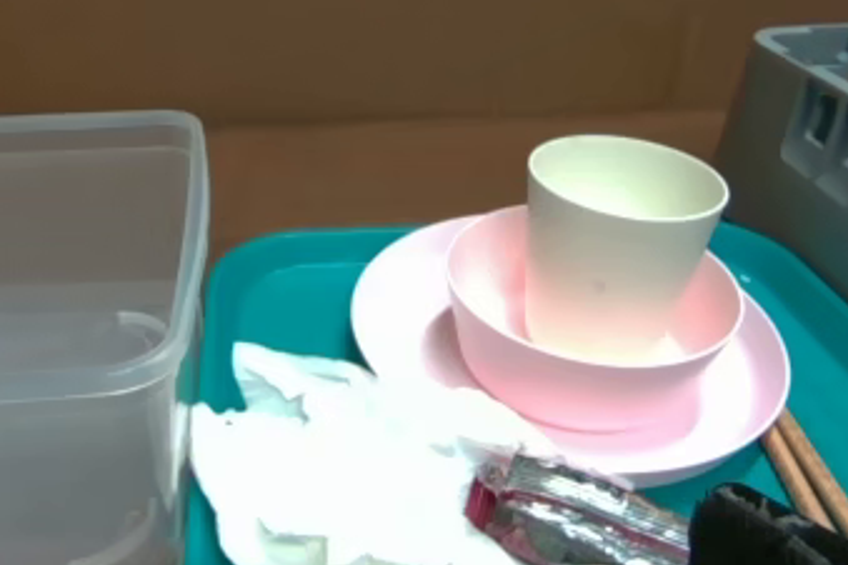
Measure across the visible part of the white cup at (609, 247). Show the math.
True size ≈ 6.5 cm
Opposite edges: (529, 246), (704, 250)
Apparent size = sqrt((704 - 529)^2 + (250 - 246)^2) = 175 px
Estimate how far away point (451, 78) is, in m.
0.611
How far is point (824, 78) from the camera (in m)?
0.403
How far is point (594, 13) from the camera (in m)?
0.590
